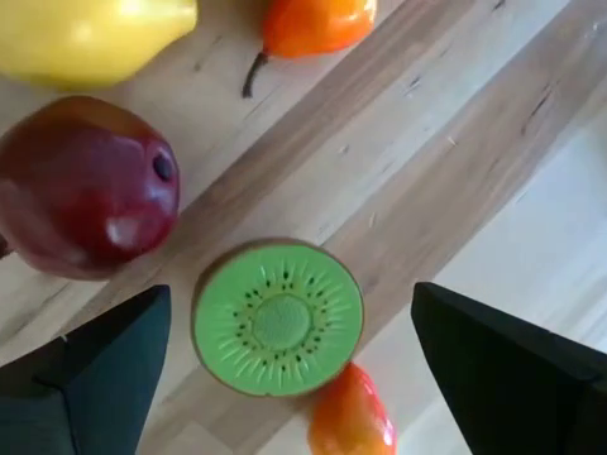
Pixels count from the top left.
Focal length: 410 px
### Pushing the red apple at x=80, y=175 from its right side in the image, would it travel toward the edge or the middle of the photo?
The edge.

### If someone accidentally deleted half the image and the red apple vanished, which half went, right or left?
Left.

### If the image is covered over from the top downward, is the halved kiwi hidden before the red apple?
No.

### Were the photo printed and hung upside down on a wall, which of the halved kiwi or the red apple would be seen nearer the floor?
The red apple.

